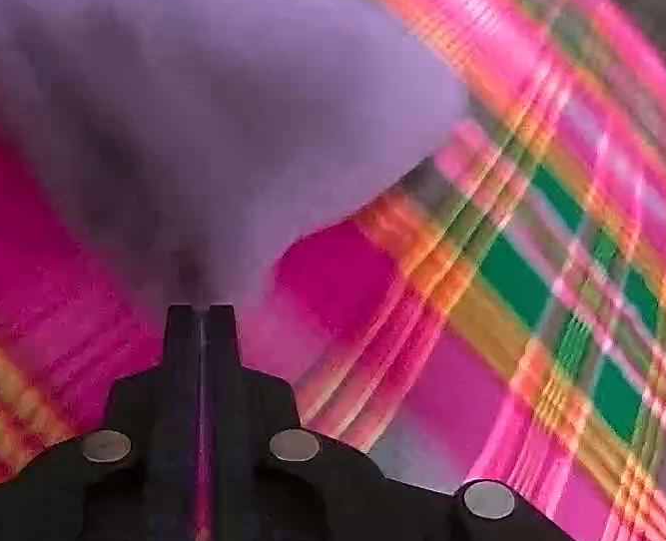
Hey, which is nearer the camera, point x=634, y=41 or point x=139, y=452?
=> Measured from the camera, the closer of point x=634, y=41 and point x=139, y=452 is point x=139, y=452.
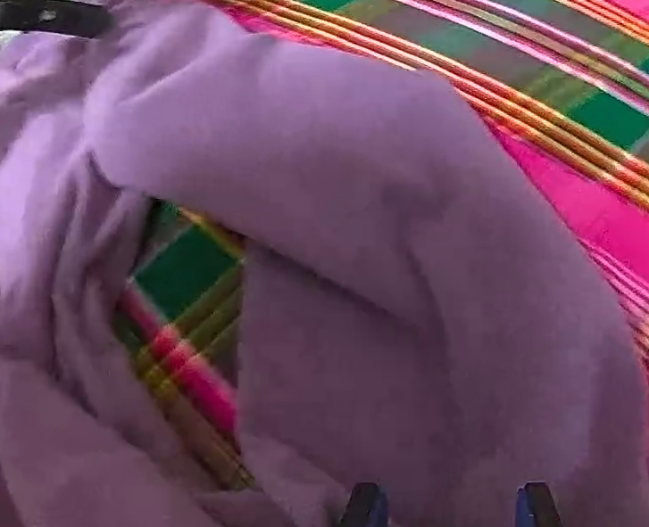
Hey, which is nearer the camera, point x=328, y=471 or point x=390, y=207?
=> Measured from the camera, the closer of point x=328, y=471 and point x=390, y=207 is point x=328, y=471.
